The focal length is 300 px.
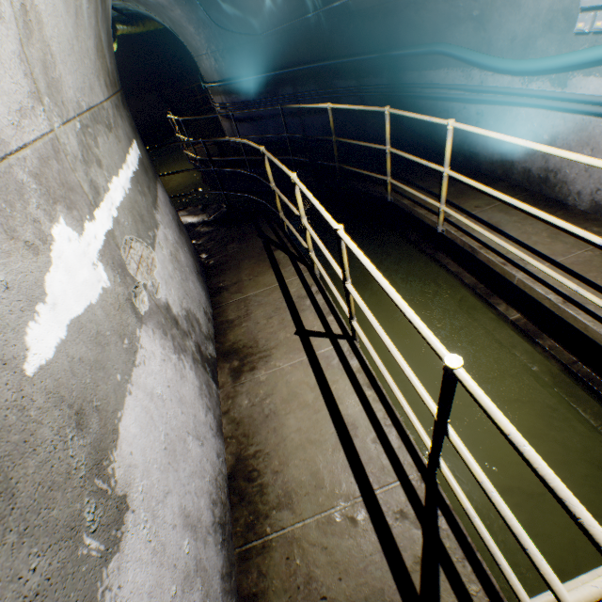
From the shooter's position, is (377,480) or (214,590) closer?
(214,590)

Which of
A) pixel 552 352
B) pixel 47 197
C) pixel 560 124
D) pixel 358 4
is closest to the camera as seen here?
pixel 47 197

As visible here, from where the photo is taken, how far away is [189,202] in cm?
947

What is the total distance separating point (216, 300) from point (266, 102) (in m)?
6.08

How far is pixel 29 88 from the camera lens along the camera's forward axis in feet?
4.05

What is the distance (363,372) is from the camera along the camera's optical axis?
2.68 m

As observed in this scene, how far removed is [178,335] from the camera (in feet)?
7.62

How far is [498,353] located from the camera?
359 cm

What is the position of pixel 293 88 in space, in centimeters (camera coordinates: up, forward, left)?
(487, 691, 18)

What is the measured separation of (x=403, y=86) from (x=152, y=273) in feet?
17.7

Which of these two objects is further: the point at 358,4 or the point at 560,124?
the point at 358,4

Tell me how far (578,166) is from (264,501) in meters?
4.74

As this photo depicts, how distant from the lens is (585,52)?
289 cm

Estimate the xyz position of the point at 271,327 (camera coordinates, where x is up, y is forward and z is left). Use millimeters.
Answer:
(-296, 3326, 327)

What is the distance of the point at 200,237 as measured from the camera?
17.4 feet

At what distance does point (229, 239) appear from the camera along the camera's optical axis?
198 inches

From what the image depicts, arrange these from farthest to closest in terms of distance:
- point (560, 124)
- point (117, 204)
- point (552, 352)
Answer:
point (560, 124), point (552, 352), point (117, 204)

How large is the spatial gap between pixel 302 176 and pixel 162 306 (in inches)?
215

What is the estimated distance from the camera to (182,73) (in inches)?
643

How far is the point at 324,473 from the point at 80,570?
1.59 m

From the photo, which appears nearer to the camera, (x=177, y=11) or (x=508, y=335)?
(x=508, y=335)

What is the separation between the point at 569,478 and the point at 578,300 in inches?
61.3

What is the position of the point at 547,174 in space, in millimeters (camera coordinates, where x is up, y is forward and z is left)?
(1611, 3834, -3145)
